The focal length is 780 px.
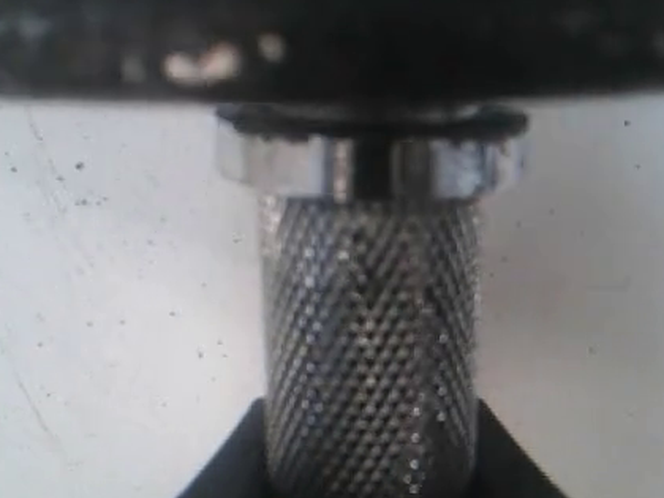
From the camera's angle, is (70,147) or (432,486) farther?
(70,147)

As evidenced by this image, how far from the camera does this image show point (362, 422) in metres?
0.086

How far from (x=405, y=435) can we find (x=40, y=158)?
0.102m

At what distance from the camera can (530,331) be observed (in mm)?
149

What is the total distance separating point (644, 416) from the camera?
150 mm

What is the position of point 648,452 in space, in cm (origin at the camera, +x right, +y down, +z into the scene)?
(6.2, 4.0, 15.2)

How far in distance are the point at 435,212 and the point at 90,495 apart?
112mm

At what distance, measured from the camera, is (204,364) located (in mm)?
154

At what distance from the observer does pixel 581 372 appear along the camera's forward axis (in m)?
0.150

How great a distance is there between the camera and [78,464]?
163 millimetres

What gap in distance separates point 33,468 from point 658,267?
5.18 inches

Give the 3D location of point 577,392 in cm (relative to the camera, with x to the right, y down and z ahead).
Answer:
(4.8, 2.8, 15.1)

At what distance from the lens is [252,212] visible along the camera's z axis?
14.8 centimetres

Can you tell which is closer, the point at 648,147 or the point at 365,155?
the point at 365,155

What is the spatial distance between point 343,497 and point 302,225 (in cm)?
3.1

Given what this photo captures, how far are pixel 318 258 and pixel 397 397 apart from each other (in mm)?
18

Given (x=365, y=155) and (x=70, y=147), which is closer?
(x=365, y=155)

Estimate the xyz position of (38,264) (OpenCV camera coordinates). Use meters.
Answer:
(-0.059, 0.003, 0.158)

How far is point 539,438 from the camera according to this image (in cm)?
15.3

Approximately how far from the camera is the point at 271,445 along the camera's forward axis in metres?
0.095
